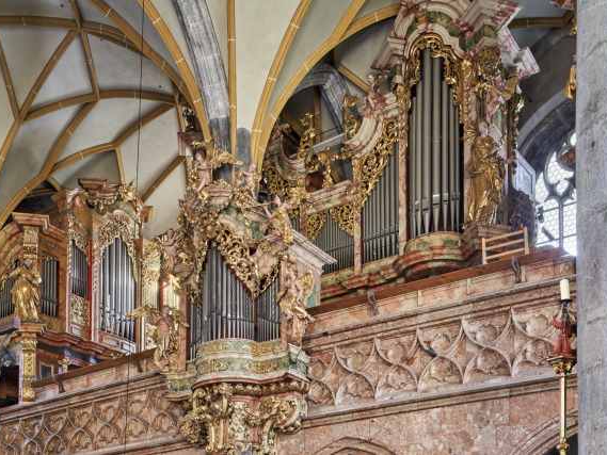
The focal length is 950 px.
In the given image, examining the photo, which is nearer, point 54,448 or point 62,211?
point 54,448

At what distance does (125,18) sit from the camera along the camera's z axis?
13.5m

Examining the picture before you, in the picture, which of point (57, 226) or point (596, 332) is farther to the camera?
point (57, 226)

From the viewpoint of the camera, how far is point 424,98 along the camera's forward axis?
1275 cm

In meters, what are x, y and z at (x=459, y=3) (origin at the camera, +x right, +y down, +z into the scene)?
(2.10, -3.03, 12.84)

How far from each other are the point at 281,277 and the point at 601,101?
7319 mm

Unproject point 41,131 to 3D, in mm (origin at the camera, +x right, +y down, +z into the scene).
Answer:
(-4565, -1670, 16483)

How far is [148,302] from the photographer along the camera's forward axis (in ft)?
57.0

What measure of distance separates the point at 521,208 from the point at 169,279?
4.68 meters

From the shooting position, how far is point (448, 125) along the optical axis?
40.7 feet

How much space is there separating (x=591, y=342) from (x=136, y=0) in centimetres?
1023

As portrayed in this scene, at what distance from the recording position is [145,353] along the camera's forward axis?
12.7m

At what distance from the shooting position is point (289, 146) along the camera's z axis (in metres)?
15.3

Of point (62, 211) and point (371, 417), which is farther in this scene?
point (62, 211)

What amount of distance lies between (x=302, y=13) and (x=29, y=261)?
631 cm

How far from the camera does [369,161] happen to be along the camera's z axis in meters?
13.1

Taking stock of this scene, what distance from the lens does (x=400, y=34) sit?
1323 centimetres

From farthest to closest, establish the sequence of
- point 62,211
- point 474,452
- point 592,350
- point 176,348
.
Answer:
point 62,211 > point 176,348 > point 474,452 > point 592,350

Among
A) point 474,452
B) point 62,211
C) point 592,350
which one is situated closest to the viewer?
point 592,350

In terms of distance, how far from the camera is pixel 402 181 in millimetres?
12518

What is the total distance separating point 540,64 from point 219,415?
746 cm

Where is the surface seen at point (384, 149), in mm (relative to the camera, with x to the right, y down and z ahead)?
(1110, -1066, 13008)

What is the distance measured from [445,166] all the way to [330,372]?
309 cm
